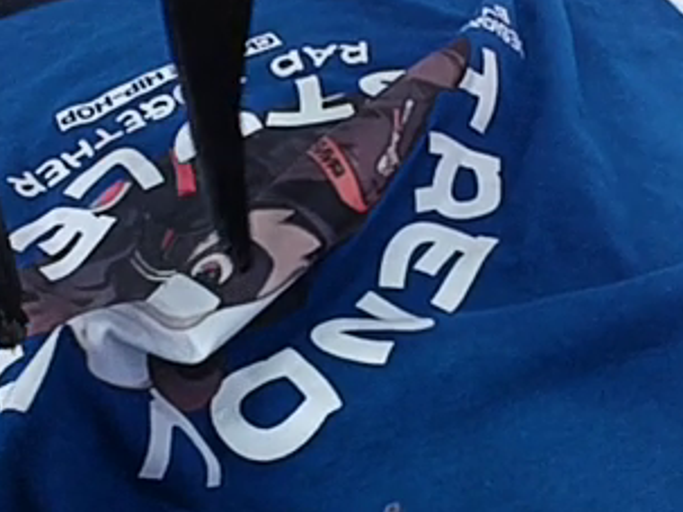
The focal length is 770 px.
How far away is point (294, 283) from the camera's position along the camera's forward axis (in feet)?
0.652

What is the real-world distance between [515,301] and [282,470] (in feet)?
0.248

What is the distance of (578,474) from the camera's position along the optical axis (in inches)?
6.45

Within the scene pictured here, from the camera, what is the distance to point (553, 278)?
0.203 meters

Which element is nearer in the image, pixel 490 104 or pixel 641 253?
pixel 641 253

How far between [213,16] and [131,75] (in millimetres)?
183

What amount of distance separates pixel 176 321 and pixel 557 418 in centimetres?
9.1

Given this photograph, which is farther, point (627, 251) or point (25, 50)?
point (25, 50)

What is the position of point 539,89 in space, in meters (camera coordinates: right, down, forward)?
(0.068, -0.058, 0.256)

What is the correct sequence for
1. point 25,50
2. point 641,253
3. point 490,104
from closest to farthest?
point 641,253
point 490,104
point 25,50

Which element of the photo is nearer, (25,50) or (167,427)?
(167,427)

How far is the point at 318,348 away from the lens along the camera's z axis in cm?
18.9

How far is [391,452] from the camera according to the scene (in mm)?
171

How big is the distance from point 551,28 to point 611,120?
0.170ft

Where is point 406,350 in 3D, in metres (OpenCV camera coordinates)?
(0.016, 0.023, 0.185)

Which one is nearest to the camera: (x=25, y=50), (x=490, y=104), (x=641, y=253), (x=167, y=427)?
(x=167, y=427)

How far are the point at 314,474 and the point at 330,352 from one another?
1.24 inches

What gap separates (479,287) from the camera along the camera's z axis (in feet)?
0.668

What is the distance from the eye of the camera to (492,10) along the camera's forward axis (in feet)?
0.910

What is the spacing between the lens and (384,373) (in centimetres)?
18.2

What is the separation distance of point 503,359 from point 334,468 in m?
0.049

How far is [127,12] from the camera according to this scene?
1.089 feet

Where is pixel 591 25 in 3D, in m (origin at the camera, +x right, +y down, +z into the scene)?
(0.098, -0.092, 0.286)
